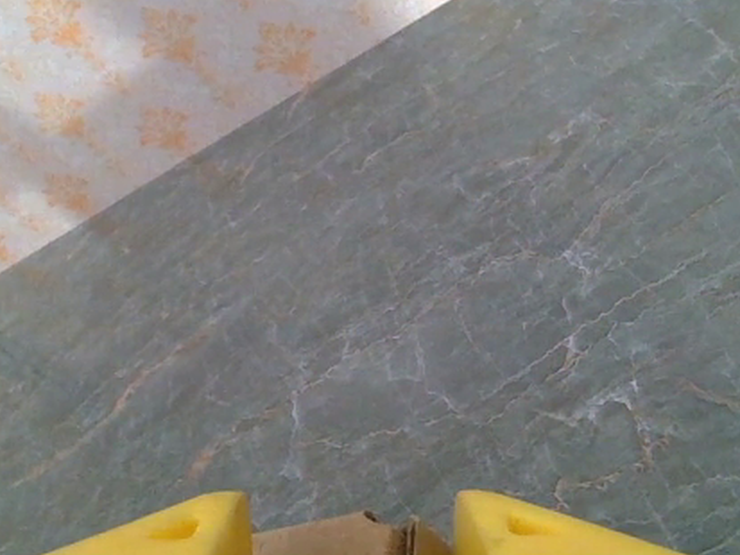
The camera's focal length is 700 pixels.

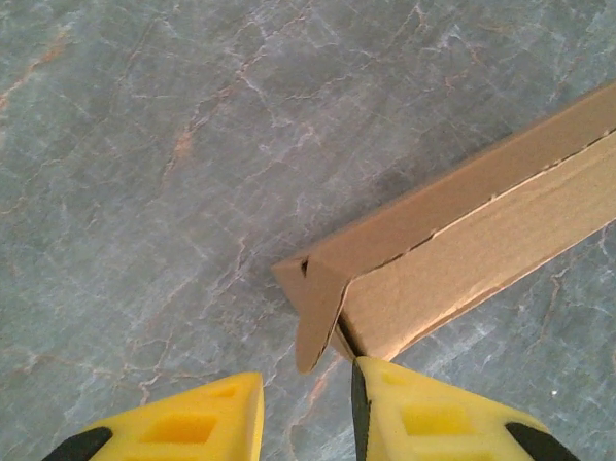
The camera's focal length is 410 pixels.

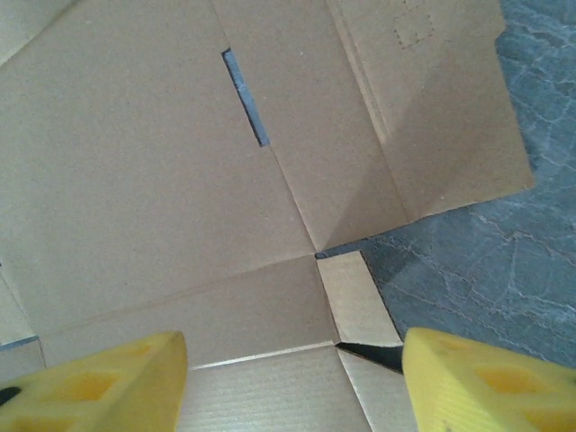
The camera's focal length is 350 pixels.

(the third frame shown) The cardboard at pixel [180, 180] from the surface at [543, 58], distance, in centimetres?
14.4 cm
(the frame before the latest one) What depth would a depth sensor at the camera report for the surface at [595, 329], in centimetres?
29.7 cm
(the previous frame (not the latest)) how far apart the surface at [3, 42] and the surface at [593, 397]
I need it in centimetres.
46.4 cm
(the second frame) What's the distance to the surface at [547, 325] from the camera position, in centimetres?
29.1 cm
